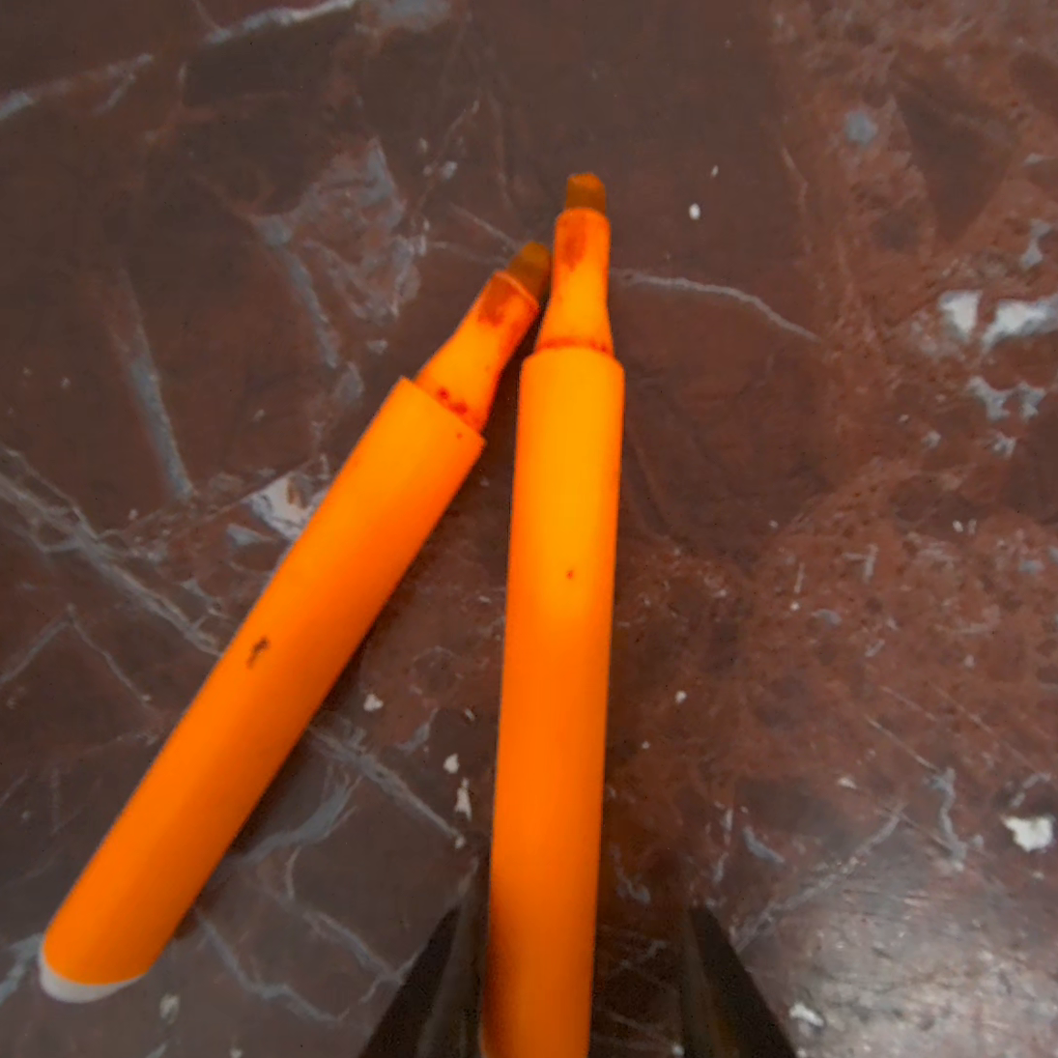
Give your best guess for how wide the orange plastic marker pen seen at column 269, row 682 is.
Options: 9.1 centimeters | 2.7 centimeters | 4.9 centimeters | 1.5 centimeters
1.5 centimeters
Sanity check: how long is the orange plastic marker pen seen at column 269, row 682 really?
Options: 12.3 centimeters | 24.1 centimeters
12.3 centimeters
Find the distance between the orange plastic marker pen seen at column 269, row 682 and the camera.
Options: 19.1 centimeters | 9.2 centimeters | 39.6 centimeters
9.2 centimeters
